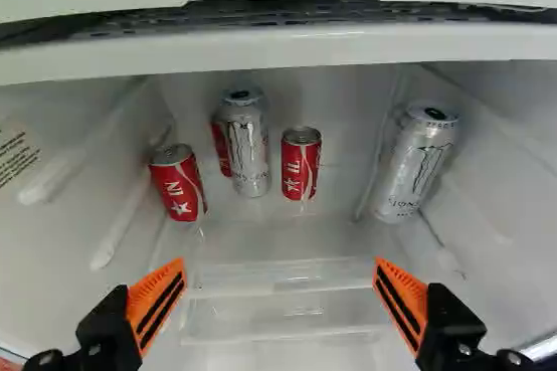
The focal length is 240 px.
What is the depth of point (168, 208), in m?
0.339
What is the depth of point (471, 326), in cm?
10.8
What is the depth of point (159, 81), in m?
0.353
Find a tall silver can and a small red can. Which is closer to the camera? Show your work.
Tall silver can: pixel (426, 137), depth ≈ 25.3 cm
Small red can: pixel (302, 141), depth ≈ 32.6 cm
Comparison: 25.3 < 32.6
Closer to the camera: tall silver can
